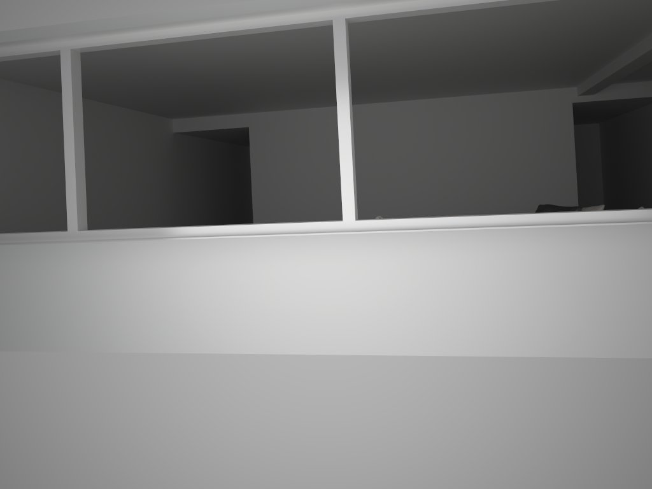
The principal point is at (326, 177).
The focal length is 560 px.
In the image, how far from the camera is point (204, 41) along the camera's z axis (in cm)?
497

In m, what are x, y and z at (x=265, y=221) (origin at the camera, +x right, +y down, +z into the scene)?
(-1.04, 0.75, 9.55)

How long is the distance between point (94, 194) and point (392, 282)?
5237mm

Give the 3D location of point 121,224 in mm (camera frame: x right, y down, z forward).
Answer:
(-2973, 688, 8168)

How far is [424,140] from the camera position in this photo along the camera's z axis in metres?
9.02

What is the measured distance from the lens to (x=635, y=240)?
346 cm

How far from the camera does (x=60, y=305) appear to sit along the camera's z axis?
4.27 meters

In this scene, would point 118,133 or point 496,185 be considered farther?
point 496,185

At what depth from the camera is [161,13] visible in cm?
412

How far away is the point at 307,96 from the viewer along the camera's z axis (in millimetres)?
8200

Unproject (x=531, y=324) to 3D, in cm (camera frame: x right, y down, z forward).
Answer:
(131, 94, 358)

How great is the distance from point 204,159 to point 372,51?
628cm

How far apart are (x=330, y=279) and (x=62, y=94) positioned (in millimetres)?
2271

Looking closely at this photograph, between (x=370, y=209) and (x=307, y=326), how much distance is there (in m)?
5.40

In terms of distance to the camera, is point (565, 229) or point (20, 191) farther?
point (20, 191)

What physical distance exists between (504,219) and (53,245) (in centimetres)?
329

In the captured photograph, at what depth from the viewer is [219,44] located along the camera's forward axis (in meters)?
5.10

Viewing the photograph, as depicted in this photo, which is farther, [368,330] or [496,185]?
[496,185]

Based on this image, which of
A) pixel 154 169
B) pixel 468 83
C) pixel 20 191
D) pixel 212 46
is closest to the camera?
pixel 212 46

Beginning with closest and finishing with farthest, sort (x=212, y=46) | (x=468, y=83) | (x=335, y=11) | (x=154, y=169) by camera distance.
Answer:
(x=335, y=11) < (x=212, y=46) < (x=468, y=83) < (x=154, y=169)

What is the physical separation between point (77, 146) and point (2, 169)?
2691mm

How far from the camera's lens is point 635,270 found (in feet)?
11.4

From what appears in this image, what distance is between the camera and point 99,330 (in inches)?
165
